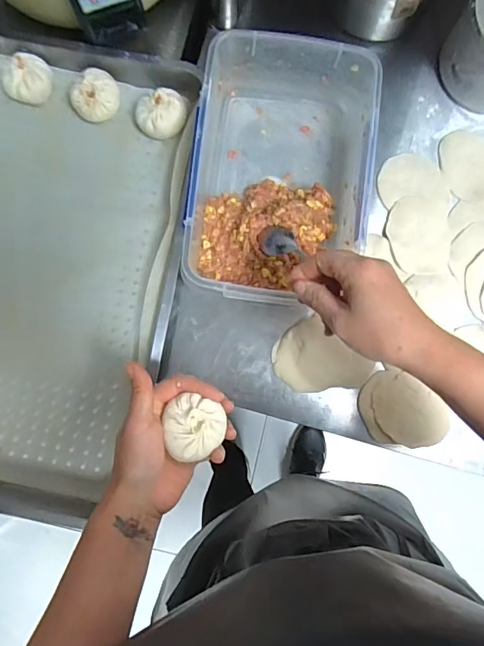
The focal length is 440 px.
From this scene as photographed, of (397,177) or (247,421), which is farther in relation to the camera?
(247,421)

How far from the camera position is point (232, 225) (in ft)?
1.858

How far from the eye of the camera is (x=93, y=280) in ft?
1.948

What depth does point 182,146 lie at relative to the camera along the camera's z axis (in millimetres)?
549

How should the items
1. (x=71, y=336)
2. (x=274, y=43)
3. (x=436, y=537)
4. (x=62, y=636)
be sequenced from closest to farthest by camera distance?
(x=62, y=636), (x=274, y=43), (x=71, y=336), (x=436, y=537)

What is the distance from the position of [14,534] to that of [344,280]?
1.463 m

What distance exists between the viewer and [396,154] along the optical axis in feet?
2.008

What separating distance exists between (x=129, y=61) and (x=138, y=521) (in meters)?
0.555

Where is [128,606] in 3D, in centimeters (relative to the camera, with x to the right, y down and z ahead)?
(-9.3, 23.4, 36.8)

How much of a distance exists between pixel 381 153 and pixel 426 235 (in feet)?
0.432

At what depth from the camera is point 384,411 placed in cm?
57.3

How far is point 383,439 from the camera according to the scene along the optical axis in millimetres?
576

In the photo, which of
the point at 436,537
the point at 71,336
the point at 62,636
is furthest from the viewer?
the point at 436,537

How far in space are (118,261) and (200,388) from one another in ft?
0.829

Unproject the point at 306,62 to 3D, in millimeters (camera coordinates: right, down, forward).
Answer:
(78, -319, 543)

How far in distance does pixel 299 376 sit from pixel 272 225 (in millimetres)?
196

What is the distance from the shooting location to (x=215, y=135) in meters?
0.592

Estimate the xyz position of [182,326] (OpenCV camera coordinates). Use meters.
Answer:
(-0.079, 0.004, 0.587)

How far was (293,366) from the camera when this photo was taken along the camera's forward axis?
58.1 centimetres

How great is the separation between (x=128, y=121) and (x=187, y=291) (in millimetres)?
251

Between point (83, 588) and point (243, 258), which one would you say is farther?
point (243, 258)

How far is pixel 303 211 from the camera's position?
21.10 inches

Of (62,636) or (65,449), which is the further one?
(65,449)
